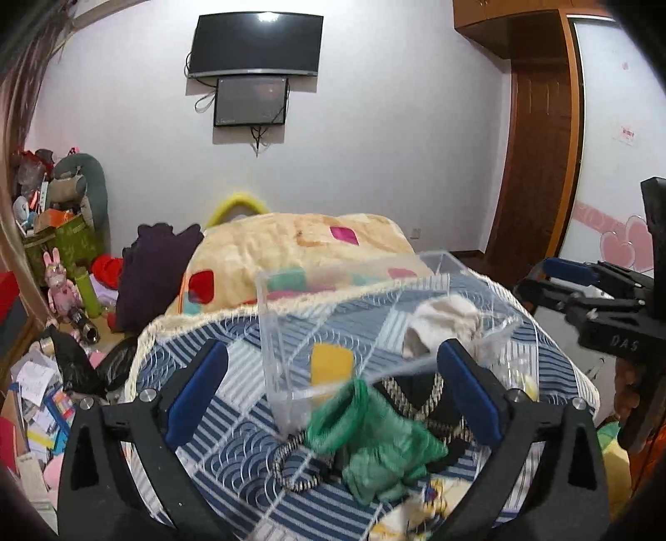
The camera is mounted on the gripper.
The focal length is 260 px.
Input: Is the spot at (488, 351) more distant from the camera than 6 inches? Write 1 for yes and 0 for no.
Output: 1
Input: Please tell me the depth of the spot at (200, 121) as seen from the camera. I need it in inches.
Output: It's roughly 44.0 inches from the lens.
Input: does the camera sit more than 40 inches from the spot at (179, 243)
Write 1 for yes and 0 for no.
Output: 0
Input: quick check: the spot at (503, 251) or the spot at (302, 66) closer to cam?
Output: That would be the spot at (302, 66).
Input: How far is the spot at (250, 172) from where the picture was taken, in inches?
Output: Depth: 53.6 inches.
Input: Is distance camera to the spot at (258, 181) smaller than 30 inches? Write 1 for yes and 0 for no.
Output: 0
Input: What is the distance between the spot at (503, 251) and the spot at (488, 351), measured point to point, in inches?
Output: I get 88.1 inches.
